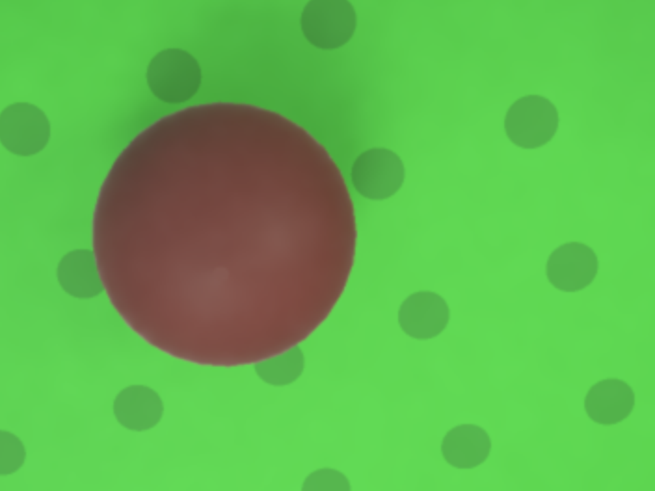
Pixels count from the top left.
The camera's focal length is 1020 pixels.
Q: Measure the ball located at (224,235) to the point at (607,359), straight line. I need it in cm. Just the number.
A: 9.1
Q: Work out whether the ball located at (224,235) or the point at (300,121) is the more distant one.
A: point at (300,121)
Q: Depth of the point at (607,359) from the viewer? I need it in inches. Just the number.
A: 7.8
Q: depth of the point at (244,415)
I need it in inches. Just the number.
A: 7.8
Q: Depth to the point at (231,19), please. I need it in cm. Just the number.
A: 17.7
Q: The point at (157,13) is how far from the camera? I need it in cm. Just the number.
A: 17.5
